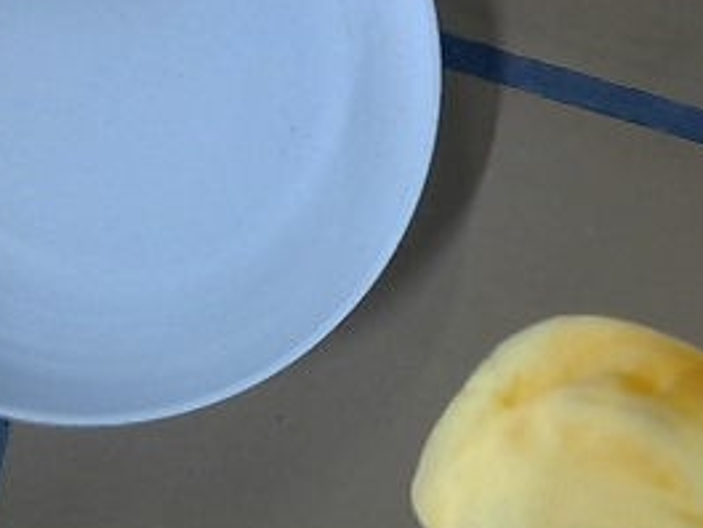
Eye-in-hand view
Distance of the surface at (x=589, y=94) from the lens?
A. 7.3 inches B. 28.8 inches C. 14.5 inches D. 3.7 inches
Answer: C.
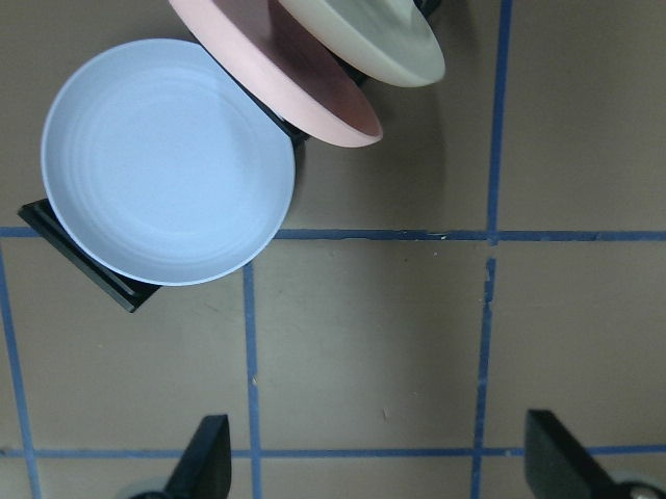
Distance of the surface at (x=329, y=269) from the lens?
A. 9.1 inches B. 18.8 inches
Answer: B.
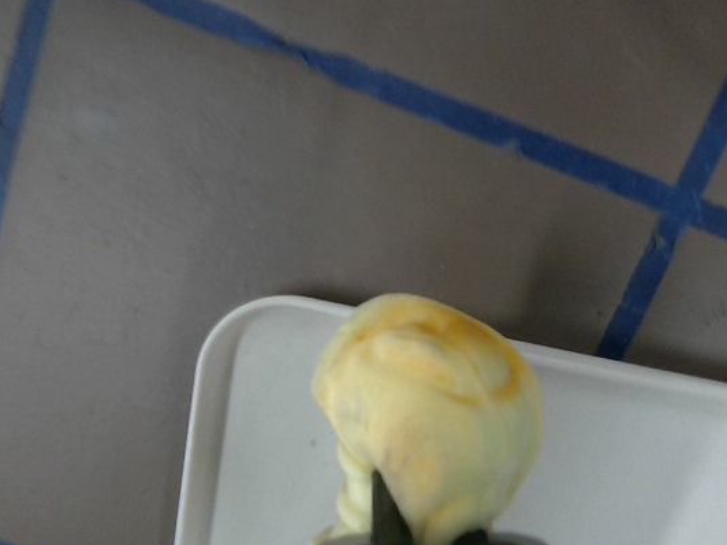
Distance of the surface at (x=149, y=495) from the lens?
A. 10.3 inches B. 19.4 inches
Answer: A.
